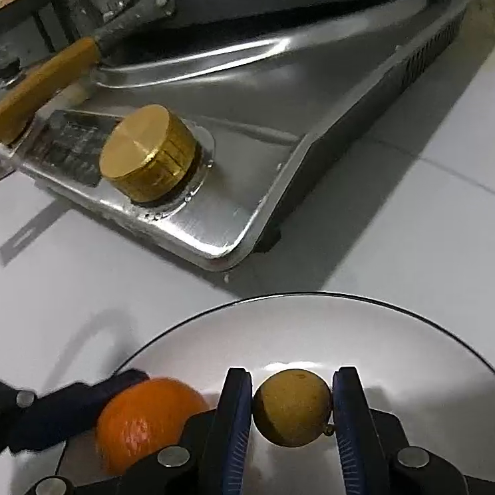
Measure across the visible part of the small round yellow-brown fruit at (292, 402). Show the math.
Physical span ≈ 2.4 cm
Edges: (292, 368), (292, 448)
Span in the image = 448 - 368 = 80 px
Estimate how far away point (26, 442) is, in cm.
11.0
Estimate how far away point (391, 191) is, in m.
0.24
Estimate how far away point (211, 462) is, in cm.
7.7
